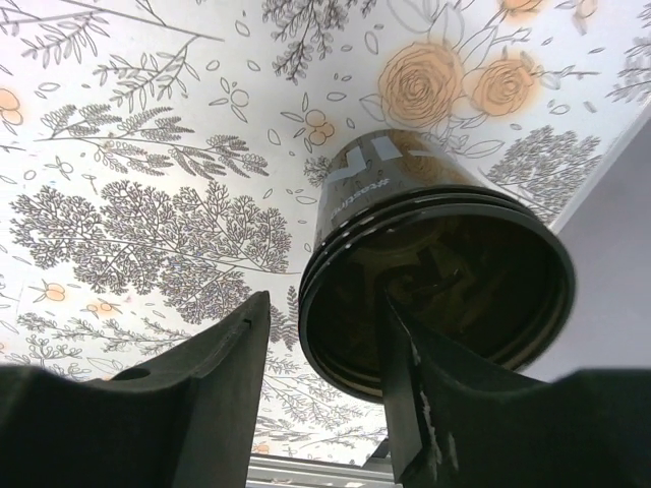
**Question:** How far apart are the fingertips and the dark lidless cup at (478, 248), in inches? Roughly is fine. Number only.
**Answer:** 3

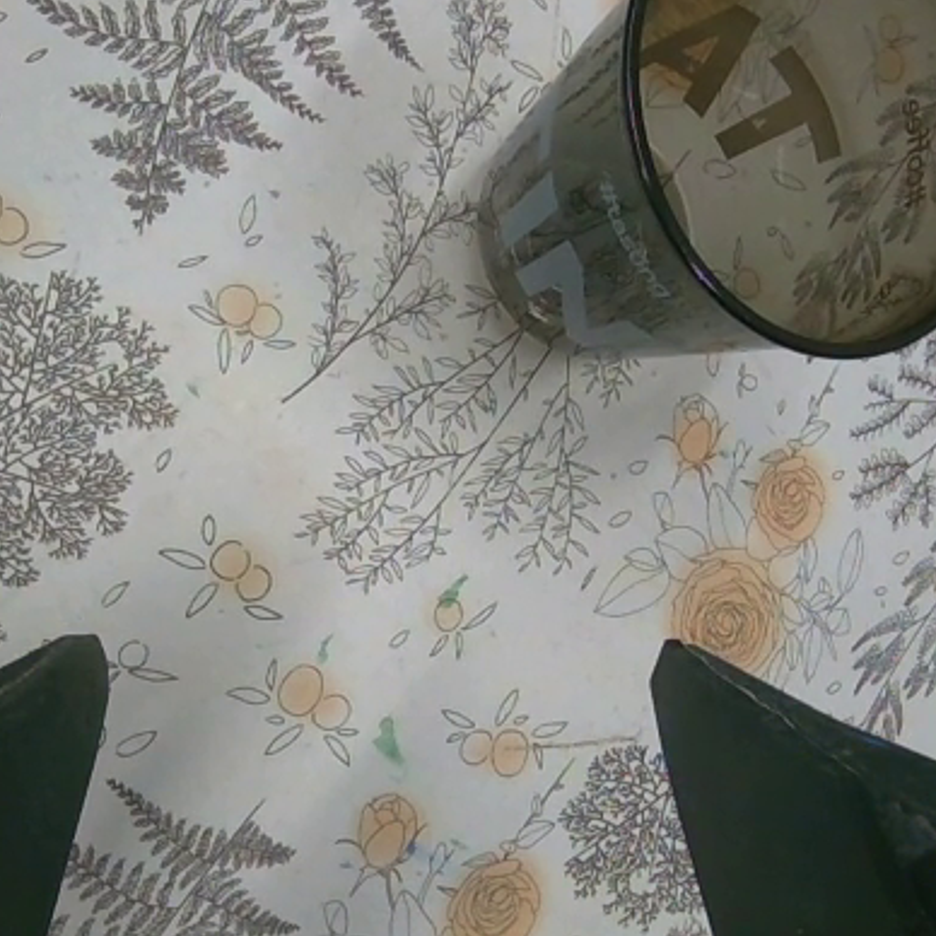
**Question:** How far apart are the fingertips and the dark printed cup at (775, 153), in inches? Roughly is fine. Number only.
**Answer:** 7

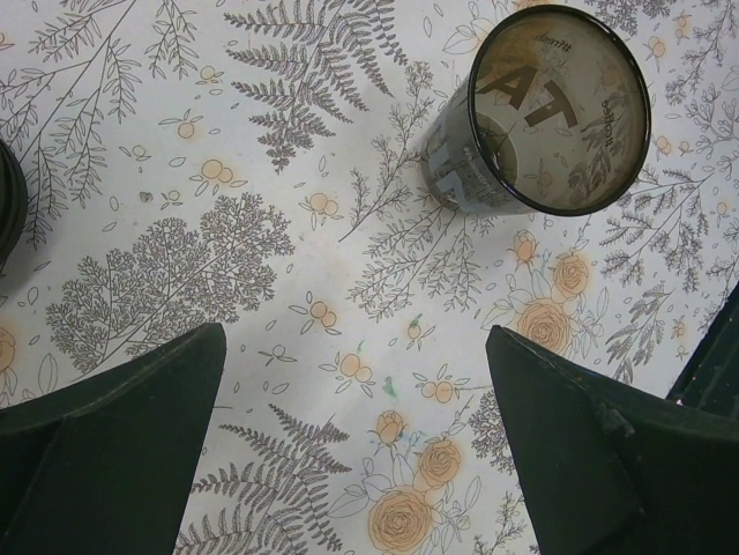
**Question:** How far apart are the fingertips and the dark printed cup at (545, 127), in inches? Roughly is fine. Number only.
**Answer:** 7

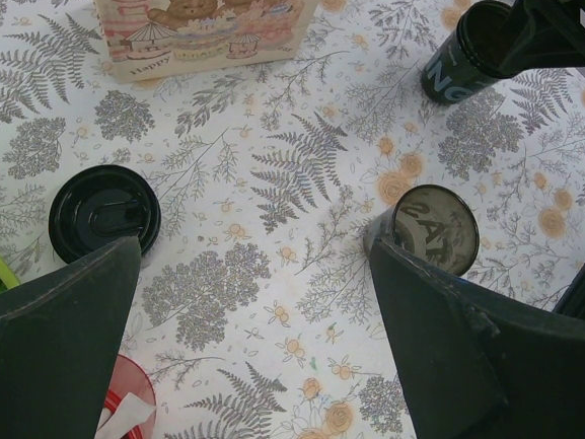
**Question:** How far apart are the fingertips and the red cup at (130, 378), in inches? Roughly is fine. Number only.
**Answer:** 11

